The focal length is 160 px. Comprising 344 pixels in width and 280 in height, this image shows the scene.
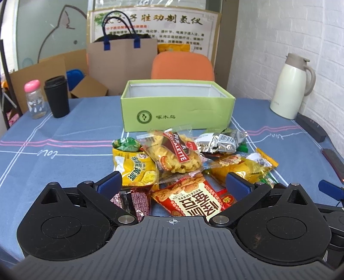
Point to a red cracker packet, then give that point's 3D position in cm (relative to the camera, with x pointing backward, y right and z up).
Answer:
[193,200], at (-20.0, 2.5, -8.4)

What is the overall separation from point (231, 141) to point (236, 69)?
101.6cm

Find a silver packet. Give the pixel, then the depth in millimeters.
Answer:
(221, 141), 278 millimeters

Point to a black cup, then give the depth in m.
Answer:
(57, 97), 0.391 m

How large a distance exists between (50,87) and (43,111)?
0.129 m

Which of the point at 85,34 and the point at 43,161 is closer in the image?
the point at 43,161

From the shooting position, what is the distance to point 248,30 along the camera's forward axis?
83.2 cm

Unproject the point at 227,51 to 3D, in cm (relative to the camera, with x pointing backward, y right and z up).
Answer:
(-109.0, 41.4, 66.4)

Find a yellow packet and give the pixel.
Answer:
[134, 168]

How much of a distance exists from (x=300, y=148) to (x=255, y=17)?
2.905ft

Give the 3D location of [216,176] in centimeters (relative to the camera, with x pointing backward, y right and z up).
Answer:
(-26.4, 7.1, -6.8)

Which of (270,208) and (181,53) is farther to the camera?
(181,53)

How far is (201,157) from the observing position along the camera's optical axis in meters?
0.256

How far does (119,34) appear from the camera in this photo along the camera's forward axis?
919 millimetres

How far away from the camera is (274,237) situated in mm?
44

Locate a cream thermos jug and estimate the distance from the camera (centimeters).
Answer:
(291,86), 47.1 centimeters

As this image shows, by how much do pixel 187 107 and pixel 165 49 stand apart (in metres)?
0.850

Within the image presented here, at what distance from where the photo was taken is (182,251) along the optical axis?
1.72 inches

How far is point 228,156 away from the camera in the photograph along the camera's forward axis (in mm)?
268

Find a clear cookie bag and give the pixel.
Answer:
[172, 154]

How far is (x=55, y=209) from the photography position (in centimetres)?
5.6

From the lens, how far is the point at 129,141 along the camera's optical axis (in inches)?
12.11

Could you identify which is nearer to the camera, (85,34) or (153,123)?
(153,123)
